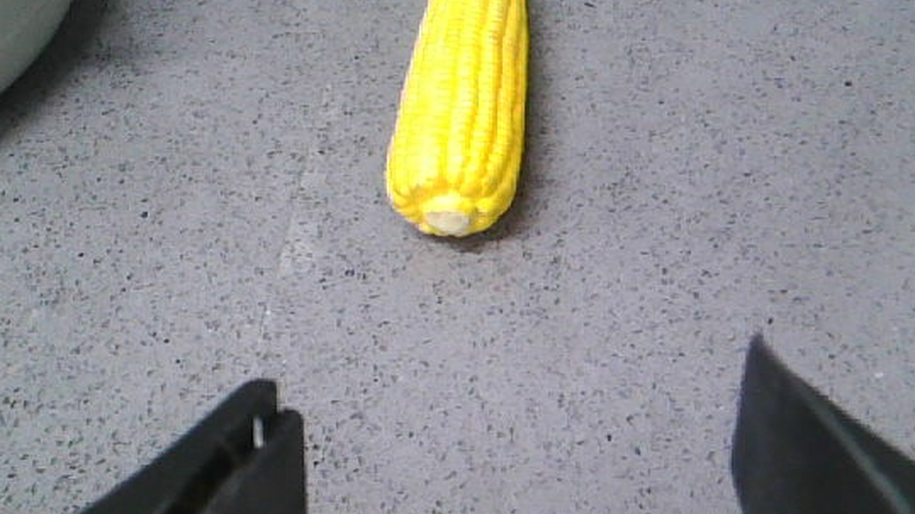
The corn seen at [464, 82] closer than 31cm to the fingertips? yes
